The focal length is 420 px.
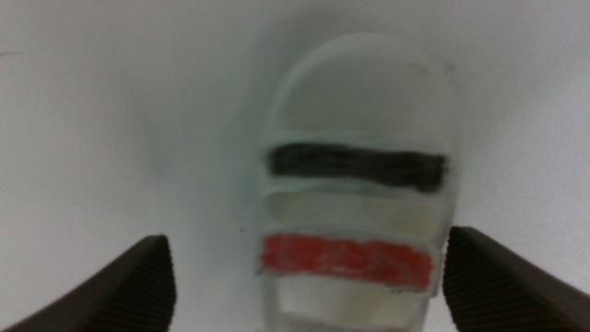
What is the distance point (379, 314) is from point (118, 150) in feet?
0.375

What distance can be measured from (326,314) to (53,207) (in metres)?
0.132

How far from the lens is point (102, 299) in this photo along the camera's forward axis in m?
0.084

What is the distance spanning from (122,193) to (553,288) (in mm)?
147

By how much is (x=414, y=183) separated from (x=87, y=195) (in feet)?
0.437

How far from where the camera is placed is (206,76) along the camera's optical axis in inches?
5.68

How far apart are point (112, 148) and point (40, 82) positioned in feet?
0.119

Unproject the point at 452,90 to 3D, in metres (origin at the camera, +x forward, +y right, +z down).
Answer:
(0.132, 0.049, -0.023)

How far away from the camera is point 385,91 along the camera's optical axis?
11.2 centimetres

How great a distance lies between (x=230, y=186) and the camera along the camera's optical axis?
0.511 ft

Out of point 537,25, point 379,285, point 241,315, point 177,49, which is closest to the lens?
point 379,285

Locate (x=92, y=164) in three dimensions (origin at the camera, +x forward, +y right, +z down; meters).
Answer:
(0.165, -0.080, 0.000)

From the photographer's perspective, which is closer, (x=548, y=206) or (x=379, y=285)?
(x=379, y=285)

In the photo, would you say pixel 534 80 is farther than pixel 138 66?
No

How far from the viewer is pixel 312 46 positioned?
0.443 feet

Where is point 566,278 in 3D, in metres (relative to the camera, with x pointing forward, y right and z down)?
(0.144, 0.094, 0.039)

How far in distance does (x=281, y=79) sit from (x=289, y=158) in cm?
4.3

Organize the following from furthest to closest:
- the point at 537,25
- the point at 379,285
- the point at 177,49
the point at 177,49, the point at 537,25, the point at 379,285

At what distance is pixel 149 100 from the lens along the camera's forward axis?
0.499 feet

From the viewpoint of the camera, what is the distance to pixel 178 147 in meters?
0.155

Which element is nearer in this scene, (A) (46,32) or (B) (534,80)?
(B) (534,80)

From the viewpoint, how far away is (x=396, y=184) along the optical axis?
101 millimetres

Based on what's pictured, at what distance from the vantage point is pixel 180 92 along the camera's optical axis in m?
0.149
